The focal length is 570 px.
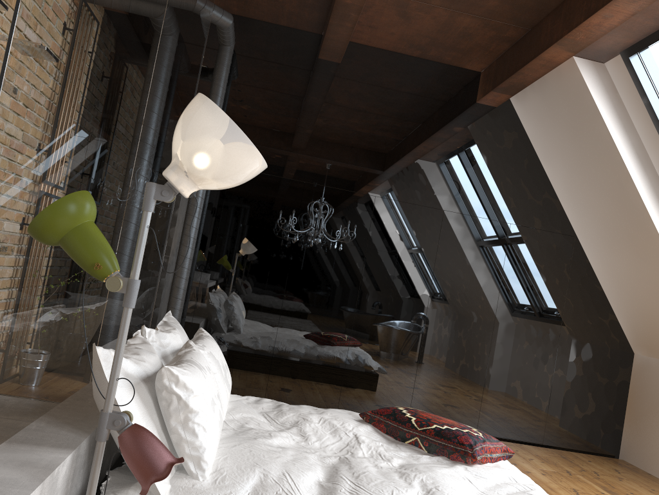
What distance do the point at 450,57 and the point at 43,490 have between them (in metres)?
4.76

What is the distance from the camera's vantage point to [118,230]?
2.67 m

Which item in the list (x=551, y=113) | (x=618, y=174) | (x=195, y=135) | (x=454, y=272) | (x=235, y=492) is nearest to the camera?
(x=195, y=135)

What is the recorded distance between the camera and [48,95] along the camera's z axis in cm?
160

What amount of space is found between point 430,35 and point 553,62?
108 centimetres

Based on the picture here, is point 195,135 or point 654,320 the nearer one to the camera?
point 195,135

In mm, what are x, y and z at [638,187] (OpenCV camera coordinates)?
(2372, -458, 4387)

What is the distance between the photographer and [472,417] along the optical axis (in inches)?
208

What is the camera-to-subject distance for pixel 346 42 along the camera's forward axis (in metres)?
4.76

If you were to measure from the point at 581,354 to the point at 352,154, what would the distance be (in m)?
2.89

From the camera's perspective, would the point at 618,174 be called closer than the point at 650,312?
Yes

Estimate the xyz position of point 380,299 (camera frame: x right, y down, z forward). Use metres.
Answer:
(0.46, 0.47, 5.21)

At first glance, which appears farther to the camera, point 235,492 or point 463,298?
point 463,298

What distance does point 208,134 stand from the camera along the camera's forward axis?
4.60 feet

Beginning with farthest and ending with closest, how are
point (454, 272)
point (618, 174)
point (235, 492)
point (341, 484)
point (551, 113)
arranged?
point (454, 272)
point (551, 113)
point (618, 174)
point (341, 484)
point (235, 492)

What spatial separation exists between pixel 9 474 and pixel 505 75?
4.50 metres

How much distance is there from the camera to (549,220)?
5.45m

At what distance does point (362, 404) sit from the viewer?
16.9 ft

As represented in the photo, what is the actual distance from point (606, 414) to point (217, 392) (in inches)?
176

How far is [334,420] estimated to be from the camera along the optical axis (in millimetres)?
3093

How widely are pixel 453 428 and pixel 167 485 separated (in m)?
1.61

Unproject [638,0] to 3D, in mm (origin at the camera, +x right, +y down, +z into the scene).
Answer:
(1782, -1422, 3296)

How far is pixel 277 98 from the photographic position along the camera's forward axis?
5.15 m
